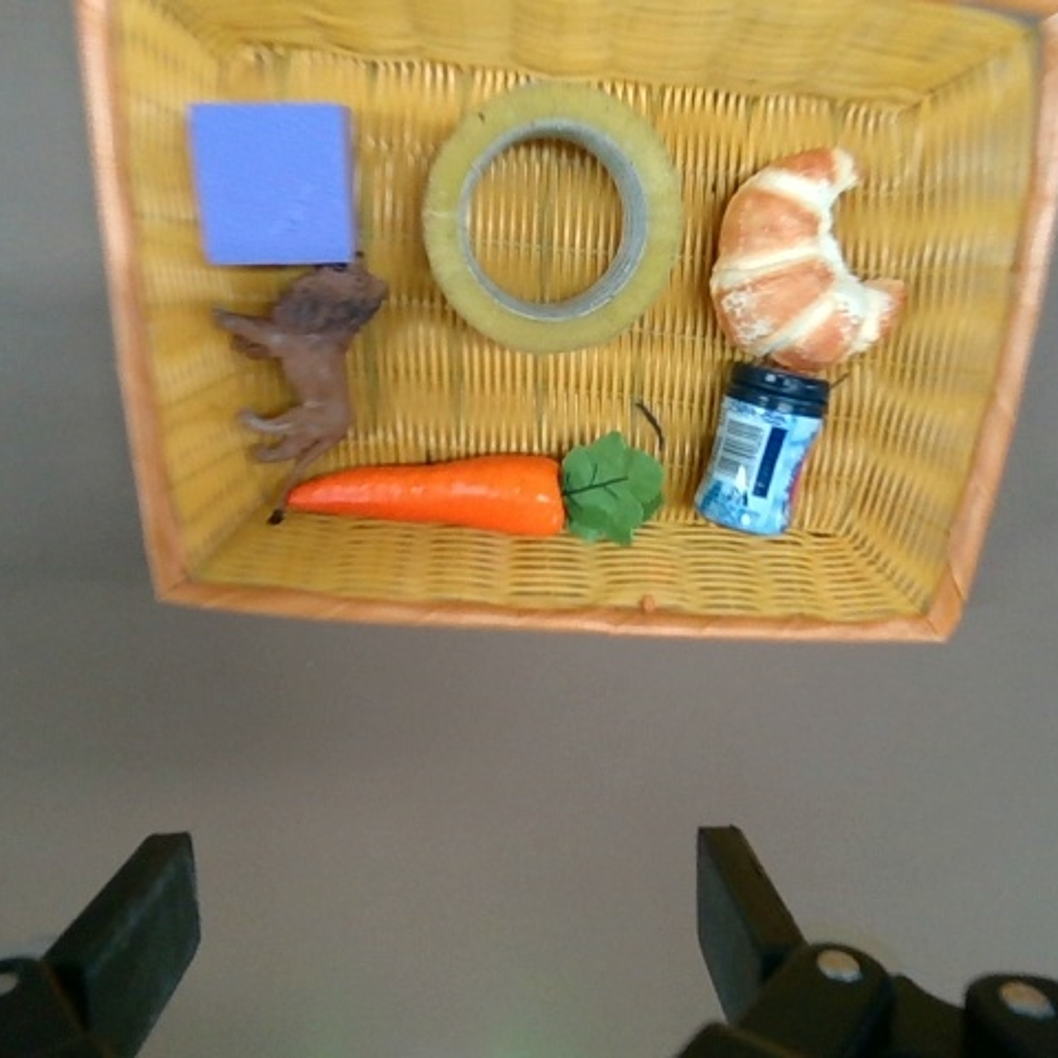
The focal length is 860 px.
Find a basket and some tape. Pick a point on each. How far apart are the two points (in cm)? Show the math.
Basket: pixel (948, 98), depth ~ 37.4 cm
Tape: pixel (580, 115), depth ~ 35.2 cm
Offset across the image ~ 16.7 cm
Depth offset = 37.4 - 35.2 = 2.2 cm
Straight-line distance = sqrt(offset across the image**2 + depth offset**2) = sqrt(16.7**2 + 2.2**2) = 16.8 cm
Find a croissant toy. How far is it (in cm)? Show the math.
Position in the image: (787, 296)
Edges: (759, 173), (836, 363)
Span in the image = sqrt((836 - 759)**2 + (363 - 173)**2) = 205 px
Physical span ~ 9.3 cm
Depth = focal length * physical span / span in the image = 860 * 9.3 / 205 = 39.0 cm
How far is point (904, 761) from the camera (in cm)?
52.1
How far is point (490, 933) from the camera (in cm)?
55.8
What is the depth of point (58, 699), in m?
0.495
